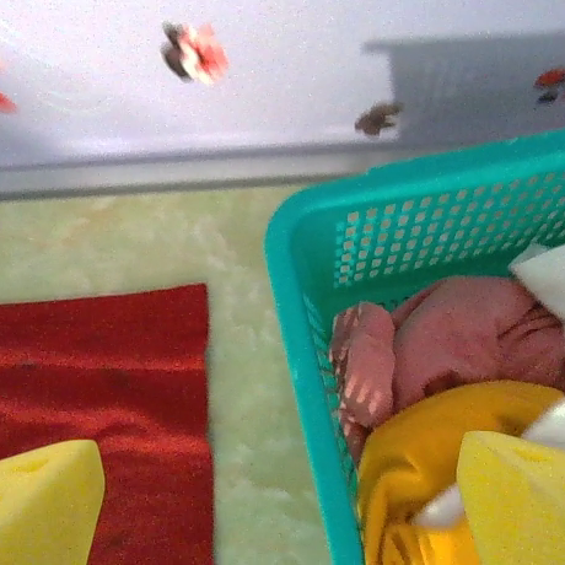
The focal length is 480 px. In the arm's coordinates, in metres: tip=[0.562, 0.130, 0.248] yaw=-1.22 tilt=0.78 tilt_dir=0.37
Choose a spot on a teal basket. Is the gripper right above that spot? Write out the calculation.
Teal basket: at (372, 236)
Spot straight below the gripper: (287, 446)
Offset right in the picture: about 0.054 m
Offset up in the picture: about 0.115 m
Picture right, in the arm's axes = (cos(yaw), sin(yaw)) = (cos(-1.22), sin(-1.22)) = (0.344, -0.939)
Picture up, in the arm's axes = (-sin(yaw), cos(yaw)) = (0.939, 0.344)
Move = offset right * picture right + offset up * picture up = 0.054 * (0.344, -0.939) + 0.115 * (0.939, 0.344) = (0.127, -0.011) m
Target = tip + move = (0.562, 0.130) + (0.127, -0.011) = (0.689, 0.119) m
Length of the move = sqrt(0.127^2 + (-0.011)^2) = 0.127 m
Lined up (within 0.02 m)? 0.127 >= 0.02, so no
